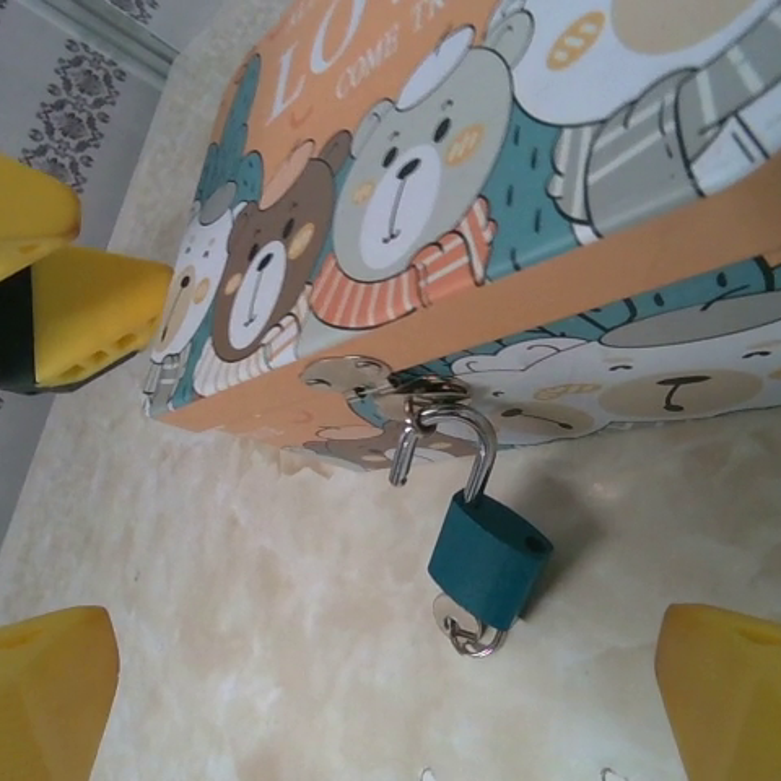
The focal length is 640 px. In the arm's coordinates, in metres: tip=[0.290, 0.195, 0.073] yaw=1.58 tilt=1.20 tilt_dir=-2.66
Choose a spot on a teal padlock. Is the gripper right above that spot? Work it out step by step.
Teal padlock: pixel (490, 557)
Going straight down, the gripper lands at: (622, 673)
Error right in the image ~ -0.016 m
Error up in the image ~ 0.024 m
Image right, in the arm's axes = (cos(yaw), sin(yaw)) = (cos(1.58), sin(1.58)) = (-0.009, 1.000)
Image up, in the arm's axes = (-sin(yaw), cos(yaw)) = (-1.000, -0.009)
Move = error right * image right + error up * image up = -0.016 * (-0.009, 1.000) + 0.024 * (-1.000, -0.009) = (-0.024, -0.016) m
Target = tip + move = (0.290, 0.195) + (-0.024, -0.016) = (0.266, 0.179) m
Length of the move = sqrt((-0.024)**2 + (-0.016)**2) = 0.029 m
Lined up (within 0.02 m)? 0.029 >= 0.02, so no
